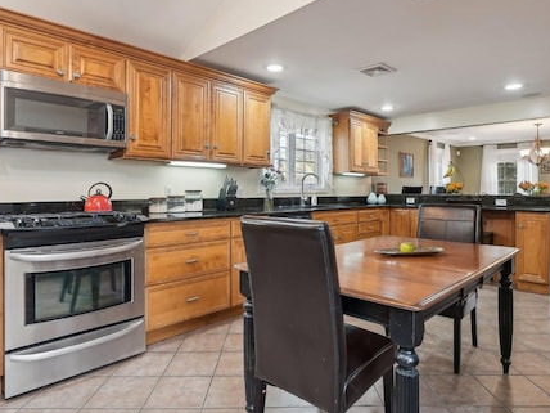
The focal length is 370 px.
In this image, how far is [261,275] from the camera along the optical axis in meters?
1.36

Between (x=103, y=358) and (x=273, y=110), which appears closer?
(x=103, y=358)

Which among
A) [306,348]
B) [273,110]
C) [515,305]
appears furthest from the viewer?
[273,110]

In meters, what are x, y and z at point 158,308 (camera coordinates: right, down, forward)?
(-0.82, 0.72, 2.66)

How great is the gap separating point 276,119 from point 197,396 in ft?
10.3

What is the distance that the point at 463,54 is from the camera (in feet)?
10.1

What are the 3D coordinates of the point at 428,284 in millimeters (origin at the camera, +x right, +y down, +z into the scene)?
(571, 289, 1342)

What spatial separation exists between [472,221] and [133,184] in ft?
8.73

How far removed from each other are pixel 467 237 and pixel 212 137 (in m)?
2.21

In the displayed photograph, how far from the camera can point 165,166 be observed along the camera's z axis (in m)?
3.36

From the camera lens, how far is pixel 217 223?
3.01 m

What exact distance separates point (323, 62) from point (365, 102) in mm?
1638

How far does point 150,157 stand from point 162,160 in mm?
131

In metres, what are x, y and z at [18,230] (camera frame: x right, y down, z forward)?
(-1.36, 0.13, 2.00)

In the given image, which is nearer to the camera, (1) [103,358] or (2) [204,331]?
(1) [103,358]

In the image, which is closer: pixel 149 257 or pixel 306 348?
pixel 306 348

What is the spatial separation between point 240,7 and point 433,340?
2.85 metres

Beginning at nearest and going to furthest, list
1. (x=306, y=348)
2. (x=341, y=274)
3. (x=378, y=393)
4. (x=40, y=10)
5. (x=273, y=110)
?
(x=306, y=348) < (x=341, y=274) < (x=378, y=393) < (x=40, y=10) < (x=273, y=110)

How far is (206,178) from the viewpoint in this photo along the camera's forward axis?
12.0 ft

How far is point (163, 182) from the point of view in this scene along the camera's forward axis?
3.36 metres

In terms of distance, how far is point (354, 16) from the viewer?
7.81 ft

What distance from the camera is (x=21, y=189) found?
2.60m

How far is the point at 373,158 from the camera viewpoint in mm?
5305
